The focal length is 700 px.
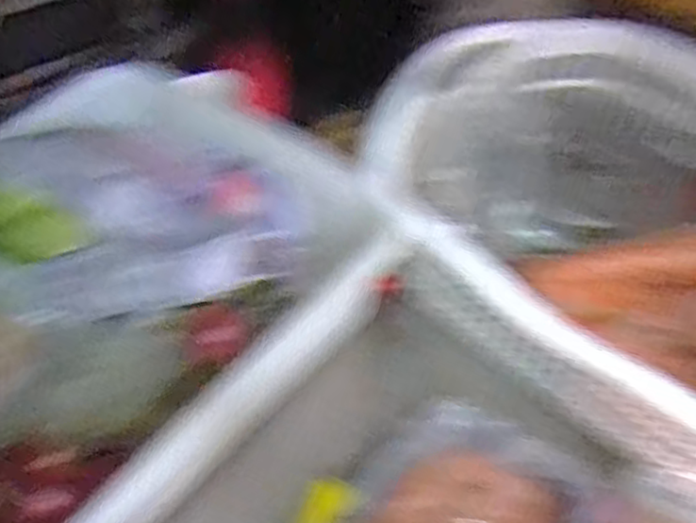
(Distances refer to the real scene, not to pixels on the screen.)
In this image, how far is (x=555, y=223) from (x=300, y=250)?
195 millimetres

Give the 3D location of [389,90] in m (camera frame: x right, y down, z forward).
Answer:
(0.032, -0.142, 0.653)

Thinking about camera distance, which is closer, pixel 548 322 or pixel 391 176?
pixel 548 322

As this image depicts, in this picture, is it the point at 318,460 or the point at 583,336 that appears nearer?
the point at 583,336

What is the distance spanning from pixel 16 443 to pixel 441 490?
316 millimetres

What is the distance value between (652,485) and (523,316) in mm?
152

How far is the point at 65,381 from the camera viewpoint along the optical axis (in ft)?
1.728

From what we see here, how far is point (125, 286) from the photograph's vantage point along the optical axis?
0.582 m

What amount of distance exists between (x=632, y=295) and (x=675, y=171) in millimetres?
145

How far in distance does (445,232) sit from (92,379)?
0.302 meters

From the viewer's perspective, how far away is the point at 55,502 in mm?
412

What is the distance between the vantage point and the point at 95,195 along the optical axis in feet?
1.797

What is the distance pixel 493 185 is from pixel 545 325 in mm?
122

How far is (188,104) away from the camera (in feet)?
2.258

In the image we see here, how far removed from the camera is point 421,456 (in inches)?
20.21

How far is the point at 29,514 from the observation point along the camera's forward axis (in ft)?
1.300

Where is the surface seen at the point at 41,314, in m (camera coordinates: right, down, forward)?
(-0.259, 0.046, 0.570)

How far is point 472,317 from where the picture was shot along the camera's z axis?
57.5cm

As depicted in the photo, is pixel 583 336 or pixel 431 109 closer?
pixel 583 336

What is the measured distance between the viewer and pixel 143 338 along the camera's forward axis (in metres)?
0.564

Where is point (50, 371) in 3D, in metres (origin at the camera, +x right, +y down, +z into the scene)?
(-0.237, 0.088, 0.530)
